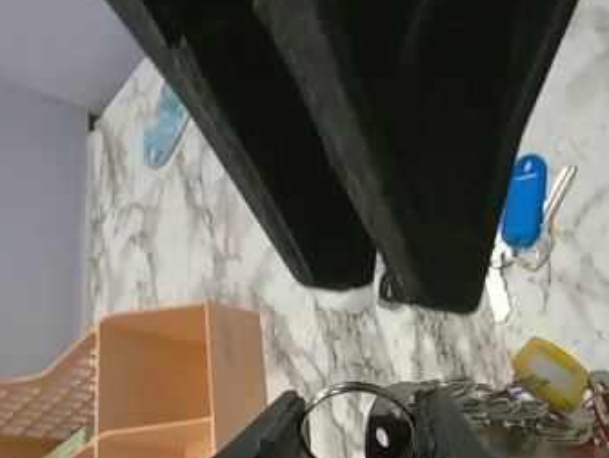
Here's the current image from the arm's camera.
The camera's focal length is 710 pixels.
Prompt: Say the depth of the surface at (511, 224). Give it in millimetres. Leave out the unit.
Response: 343

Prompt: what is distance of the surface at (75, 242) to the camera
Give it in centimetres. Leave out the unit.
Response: 84.1

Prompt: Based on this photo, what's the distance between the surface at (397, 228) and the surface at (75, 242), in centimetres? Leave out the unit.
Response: 78.9

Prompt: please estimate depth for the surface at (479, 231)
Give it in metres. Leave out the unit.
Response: 0.106

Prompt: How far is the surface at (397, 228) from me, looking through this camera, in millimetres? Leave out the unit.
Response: 99

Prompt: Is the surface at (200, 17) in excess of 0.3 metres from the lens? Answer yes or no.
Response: No.

